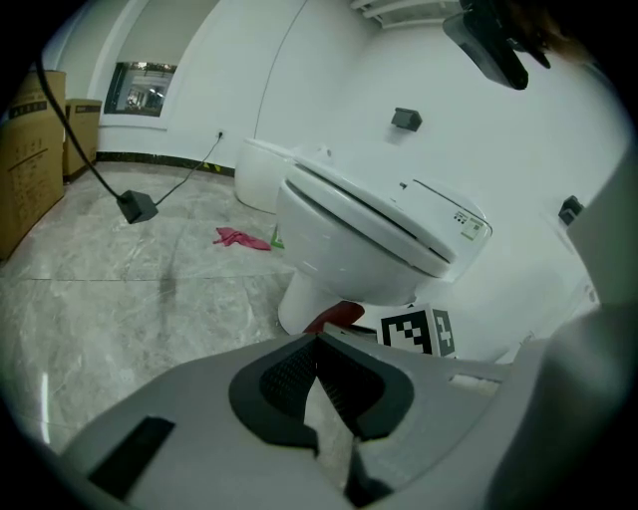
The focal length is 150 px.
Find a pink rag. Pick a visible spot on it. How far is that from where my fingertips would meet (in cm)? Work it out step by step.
Where the fingertips would meet: at (327, 325), depth ≈ 11.0 cm
Pink rag: at (231, 236), depth ≈ 65.7 cm
Ahead = object depth − fingertip depth = 65.7 − 11.0 = 54.7 cm
Right of the fingertips ≈ -41.4 cm
Down from the fingertips ≈ -14.7 cm
Distance = √(ahead² + right² + down²) = √(54.7² + (-41.4)² + (-14.7)²) = 70.2 cm
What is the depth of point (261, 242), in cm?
73.7
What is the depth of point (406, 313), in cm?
14.7
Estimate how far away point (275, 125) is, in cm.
122.9
